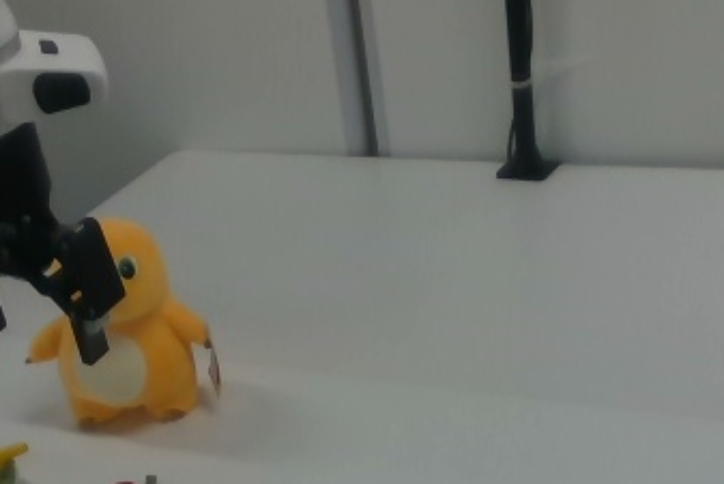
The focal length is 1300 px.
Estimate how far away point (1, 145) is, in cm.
79.0
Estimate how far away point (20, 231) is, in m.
0.825
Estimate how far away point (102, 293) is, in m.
0.841
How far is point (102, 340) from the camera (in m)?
0.873
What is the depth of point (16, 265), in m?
0.837
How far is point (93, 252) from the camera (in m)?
0.825
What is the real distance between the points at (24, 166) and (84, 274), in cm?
7.4
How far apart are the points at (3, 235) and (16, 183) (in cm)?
4.9
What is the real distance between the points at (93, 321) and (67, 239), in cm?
6.9
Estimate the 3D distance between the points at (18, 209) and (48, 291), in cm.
5.8
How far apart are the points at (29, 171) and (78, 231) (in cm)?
4.7
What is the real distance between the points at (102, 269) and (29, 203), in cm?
6.0
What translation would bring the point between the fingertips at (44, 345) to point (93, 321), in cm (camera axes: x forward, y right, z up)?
-4.8, 4.3, 1.2
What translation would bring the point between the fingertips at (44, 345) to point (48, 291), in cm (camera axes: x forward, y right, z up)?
-6.6, 1.8, 3.0
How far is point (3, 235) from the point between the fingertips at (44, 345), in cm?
9.6
